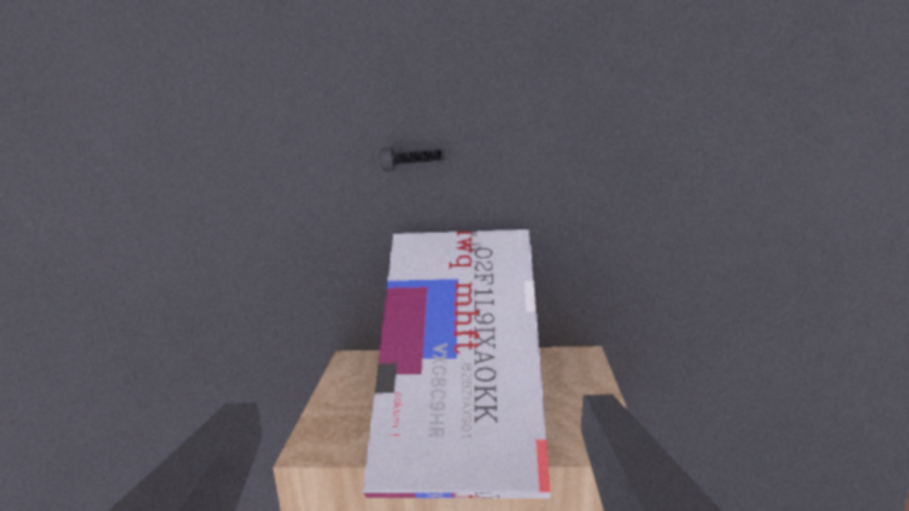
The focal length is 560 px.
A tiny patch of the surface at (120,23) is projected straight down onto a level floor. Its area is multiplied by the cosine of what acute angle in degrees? 0
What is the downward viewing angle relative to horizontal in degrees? 71
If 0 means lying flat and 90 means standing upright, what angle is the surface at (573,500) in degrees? 0
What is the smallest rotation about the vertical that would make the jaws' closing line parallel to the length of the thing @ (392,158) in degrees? 4
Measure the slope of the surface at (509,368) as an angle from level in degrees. 58
